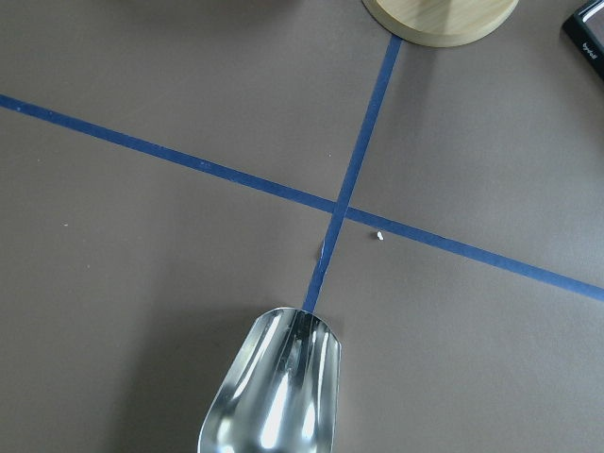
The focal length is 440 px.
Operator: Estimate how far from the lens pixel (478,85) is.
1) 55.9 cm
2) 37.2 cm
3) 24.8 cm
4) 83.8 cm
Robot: 2
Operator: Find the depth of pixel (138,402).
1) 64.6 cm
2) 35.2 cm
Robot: 2
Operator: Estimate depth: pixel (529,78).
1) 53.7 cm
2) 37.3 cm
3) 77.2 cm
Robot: 2
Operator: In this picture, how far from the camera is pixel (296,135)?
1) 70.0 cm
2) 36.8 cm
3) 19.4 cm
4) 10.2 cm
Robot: 2
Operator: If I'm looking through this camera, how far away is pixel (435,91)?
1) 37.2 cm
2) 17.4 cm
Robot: 1
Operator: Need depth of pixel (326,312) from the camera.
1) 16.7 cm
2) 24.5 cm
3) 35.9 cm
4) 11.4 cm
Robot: 3
